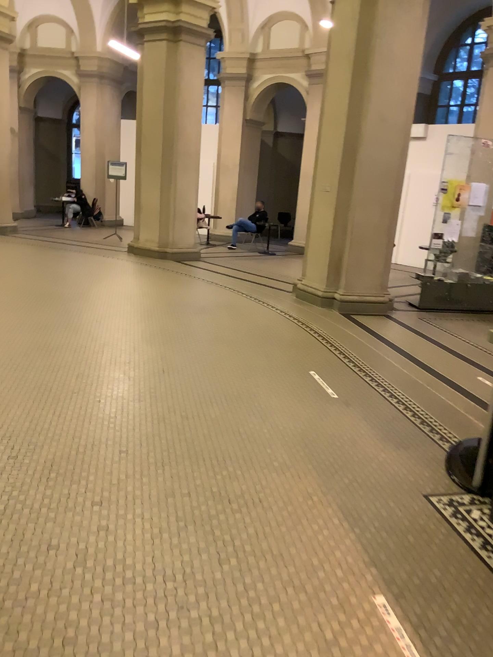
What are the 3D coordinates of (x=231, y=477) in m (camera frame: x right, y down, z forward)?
(-0.08, 0.84, 2.96)

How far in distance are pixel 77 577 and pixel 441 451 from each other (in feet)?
7.79

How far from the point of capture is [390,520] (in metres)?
2.69

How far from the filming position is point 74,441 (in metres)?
3.19

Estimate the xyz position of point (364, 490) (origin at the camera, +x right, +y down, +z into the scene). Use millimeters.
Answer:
(640, 908, 2941)

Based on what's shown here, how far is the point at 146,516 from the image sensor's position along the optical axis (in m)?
2.56

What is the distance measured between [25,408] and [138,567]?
174 centimetres

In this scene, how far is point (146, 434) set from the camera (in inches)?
132

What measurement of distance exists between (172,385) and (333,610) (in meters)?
2.36

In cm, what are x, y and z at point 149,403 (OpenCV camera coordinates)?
(-67, 57, 381)

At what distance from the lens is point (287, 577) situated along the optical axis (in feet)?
7.36

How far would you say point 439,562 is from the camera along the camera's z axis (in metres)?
2.42

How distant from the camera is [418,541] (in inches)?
100

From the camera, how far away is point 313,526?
2.59 m

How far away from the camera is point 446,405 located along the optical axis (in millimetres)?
4262

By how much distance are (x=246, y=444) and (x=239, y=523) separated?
0.81m

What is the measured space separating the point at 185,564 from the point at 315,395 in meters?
2.16
